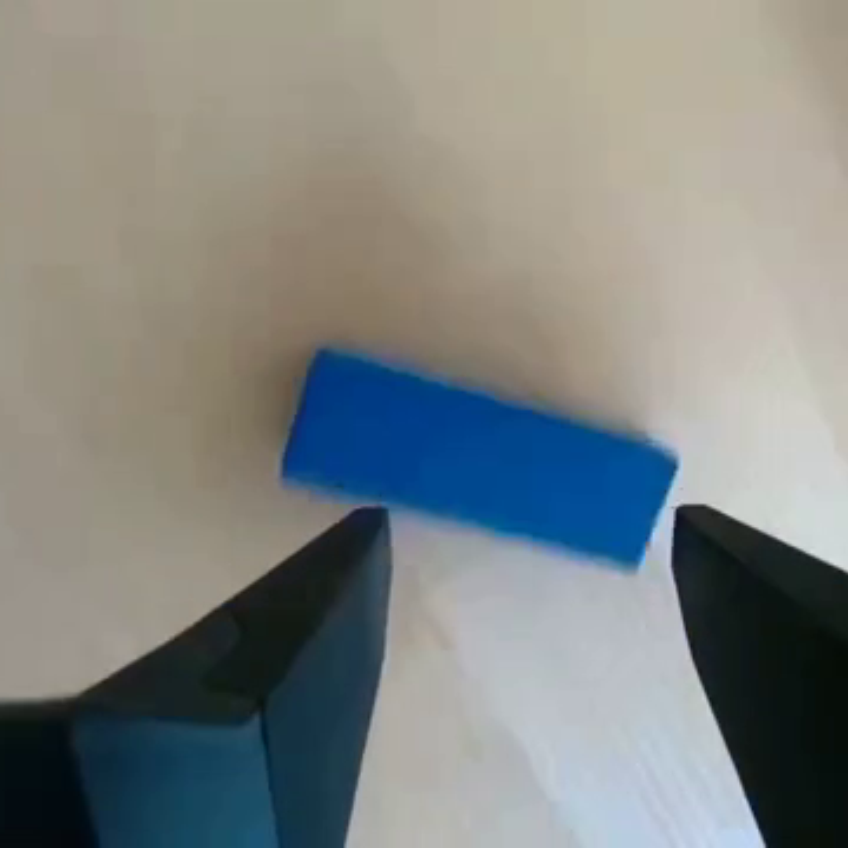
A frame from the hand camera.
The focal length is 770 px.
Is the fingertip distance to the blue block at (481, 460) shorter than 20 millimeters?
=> No
